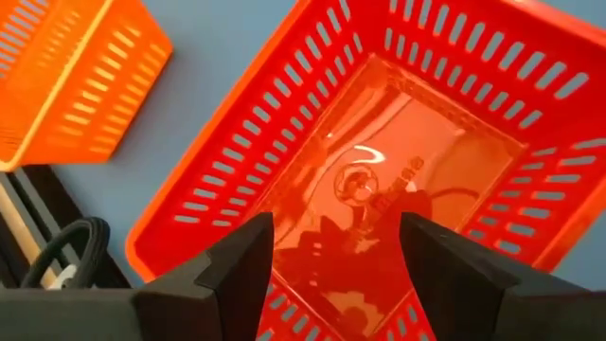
Input: What's the depth of the point at (45, 200) in this frame, in inches? Answer in JSON.
Output: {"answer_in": 8}
Input: Who's farther from the camera here, the point at (116, 116) or the point at (289, 116)? Answer in JSON.
Output: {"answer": "point at (116, 116)"}
Input: I need the actual distance from the point at (277, 34) to the point at (45, 200), not the on-screen one. Measure in inches. Answer in JSON.
Output: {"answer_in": 7}
